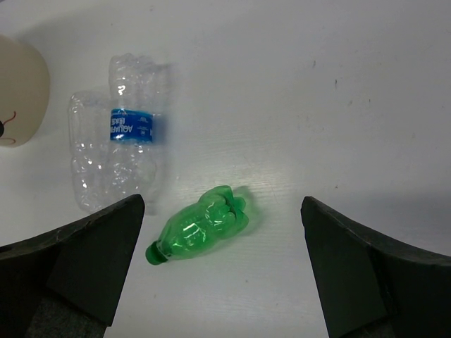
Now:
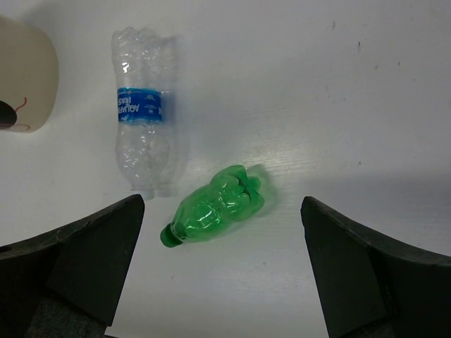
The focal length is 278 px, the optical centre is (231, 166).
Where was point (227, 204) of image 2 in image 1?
[214, 222]
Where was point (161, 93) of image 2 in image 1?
[153, 116]
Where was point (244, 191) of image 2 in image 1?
[230, 210]
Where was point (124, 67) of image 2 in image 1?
[119, 90]
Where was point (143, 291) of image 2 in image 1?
[123, 311]
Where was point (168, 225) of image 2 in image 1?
[154, 243]
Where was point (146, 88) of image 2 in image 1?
[139, 110]
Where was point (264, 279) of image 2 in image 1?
[246, 297]
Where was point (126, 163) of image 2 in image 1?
[115, 181]
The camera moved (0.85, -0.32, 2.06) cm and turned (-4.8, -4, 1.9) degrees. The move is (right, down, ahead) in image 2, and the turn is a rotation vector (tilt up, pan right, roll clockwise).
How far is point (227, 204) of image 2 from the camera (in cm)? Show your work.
Same point in image 1: (214, 222)
Lens distortion: small
Corrected for the turn = (214, 222) rotated by (4.8, 4, -1.9) degrees = (235, 198)
Parallax in x = 235 - 227 = 8 px, too small to triangulate
Estimated depth ≈ 29.5 cm
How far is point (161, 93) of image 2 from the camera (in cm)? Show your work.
Same point in image 1: (153, 116)
Lens distortion: small
Corrected for the turn = (153, 116) rotated by (4.8, 4, -1.9) degrees = (170, 95)
Parallax in x = 170 - 161 = 9 px, too small to triangulate
Estimated depth ≈ 38.9 cm
